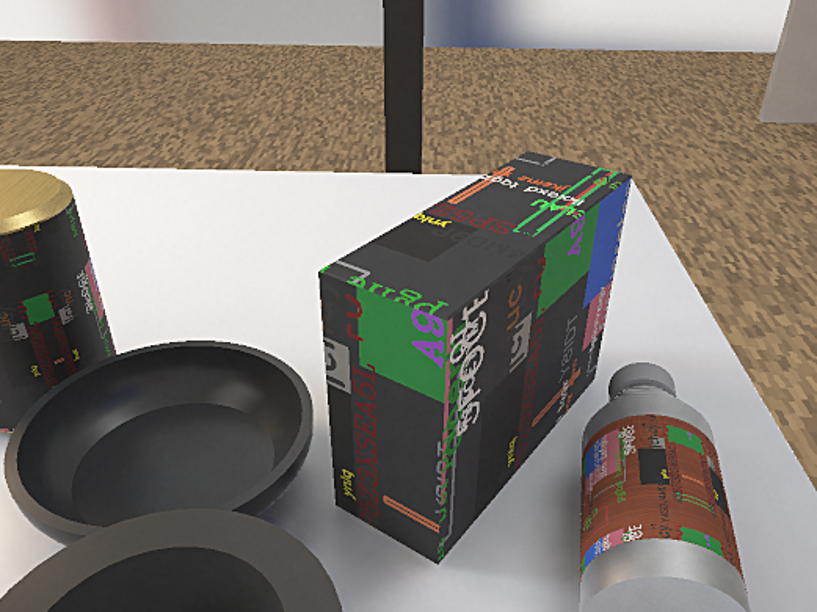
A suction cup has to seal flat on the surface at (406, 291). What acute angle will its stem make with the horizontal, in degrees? around 90°
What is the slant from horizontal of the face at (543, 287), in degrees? around 90°
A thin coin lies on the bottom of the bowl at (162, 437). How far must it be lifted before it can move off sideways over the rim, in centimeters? around 2.5 cm
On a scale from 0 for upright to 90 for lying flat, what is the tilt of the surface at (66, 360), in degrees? around 0°
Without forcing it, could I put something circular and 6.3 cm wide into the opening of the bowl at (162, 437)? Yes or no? yes
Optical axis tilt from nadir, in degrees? around 59°
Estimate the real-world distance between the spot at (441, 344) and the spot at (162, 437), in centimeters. around 17.3 cm
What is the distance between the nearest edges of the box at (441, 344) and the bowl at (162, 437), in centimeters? around 1.2 cm
